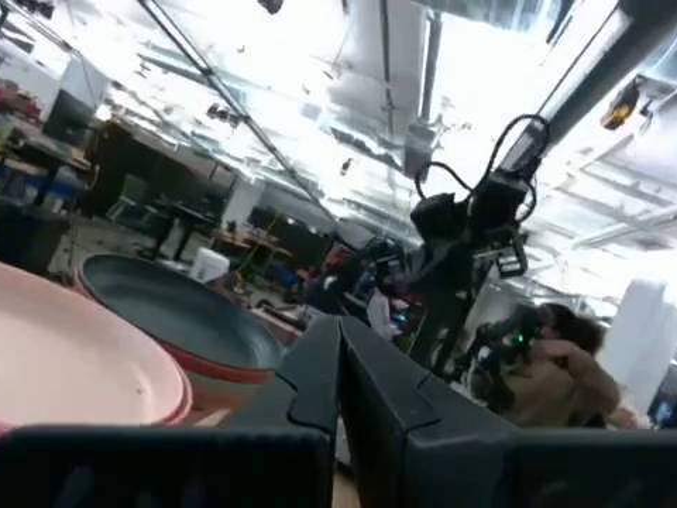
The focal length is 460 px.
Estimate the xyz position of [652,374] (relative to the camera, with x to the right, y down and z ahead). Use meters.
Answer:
(3.025, 1.170, 4.639)

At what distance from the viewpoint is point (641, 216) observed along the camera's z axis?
4.605m

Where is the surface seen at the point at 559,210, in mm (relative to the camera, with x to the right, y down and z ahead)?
(2307, -452, 4995)

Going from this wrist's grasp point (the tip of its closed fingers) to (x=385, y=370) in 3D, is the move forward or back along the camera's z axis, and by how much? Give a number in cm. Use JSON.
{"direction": "back", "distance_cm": 3.4}

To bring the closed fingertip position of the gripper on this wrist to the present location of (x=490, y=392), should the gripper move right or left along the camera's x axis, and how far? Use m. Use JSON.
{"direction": "right", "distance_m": 0.594}

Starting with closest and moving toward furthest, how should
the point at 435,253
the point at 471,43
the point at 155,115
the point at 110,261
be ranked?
the point at 110,261 → the point at 435,253 → the point at 471,43 → the point at 155,115

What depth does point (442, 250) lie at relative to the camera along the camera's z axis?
21.71 inches

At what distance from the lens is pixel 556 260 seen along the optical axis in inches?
203.67

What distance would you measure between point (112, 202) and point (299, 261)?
2292 mm

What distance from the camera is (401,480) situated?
0.062 meters

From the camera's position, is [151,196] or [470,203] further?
[151,196]

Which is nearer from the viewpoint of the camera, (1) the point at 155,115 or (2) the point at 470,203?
(2) the point at 470,203

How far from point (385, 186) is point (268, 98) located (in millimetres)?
1704

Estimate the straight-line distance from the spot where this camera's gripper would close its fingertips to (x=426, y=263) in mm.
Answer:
457

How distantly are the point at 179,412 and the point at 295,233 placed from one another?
520.0 centimetres

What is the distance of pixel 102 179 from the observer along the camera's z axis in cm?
508.2

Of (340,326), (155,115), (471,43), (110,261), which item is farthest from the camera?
(155,115)

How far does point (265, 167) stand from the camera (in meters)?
5.387

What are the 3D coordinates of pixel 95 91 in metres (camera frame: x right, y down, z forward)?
(-2.370, -1.588, 4.246)

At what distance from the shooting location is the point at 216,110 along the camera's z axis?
526.8cm

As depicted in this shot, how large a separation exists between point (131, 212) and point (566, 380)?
4.792m

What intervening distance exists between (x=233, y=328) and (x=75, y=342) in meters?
0.199

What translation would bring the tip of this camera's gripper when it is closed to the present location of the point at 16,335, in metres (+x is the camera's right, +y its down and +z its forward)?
(-0.187, 0.027, 0.137)

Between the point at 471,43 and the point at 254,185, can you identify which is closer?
the point at 471,43

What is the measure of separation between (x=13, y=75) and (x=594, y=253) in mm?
6135

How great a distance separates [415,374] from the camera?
0.074 metres

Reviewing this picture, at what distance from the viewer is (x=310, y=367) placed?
7.6 centimetres
